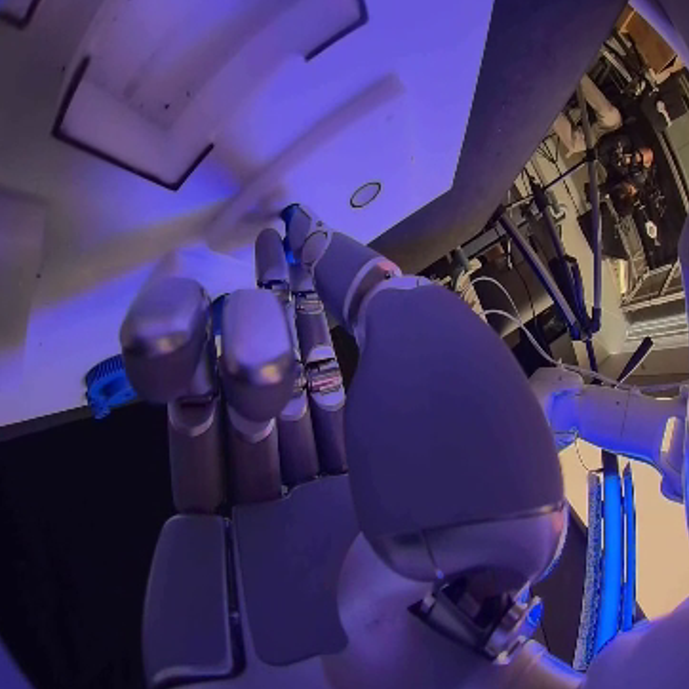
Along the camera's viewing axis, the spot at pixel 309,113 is 3 in out.
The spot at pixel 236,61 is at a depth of 2 in.
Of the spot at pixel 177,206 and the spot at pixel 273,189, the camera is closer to the spot at pixel 177,206.
